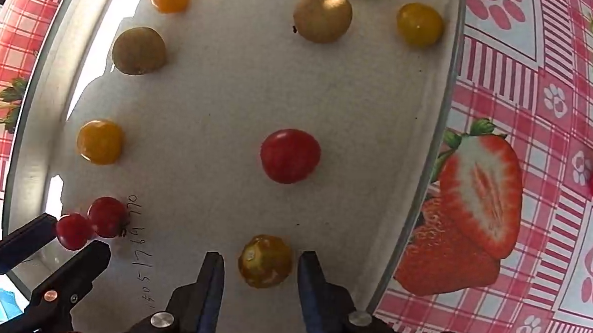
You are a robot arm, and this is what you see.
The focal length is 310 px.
Report the depth value at the red tomato seen at (290,153). Measure in cm. Tell me briefly. Answer: I'd estimate 11.8cm.
How wide should I open the fingers to get around the red tomato seen at (290,153), in cm? Tell me briefly. Answer: About 2.4cm, judging by the image.
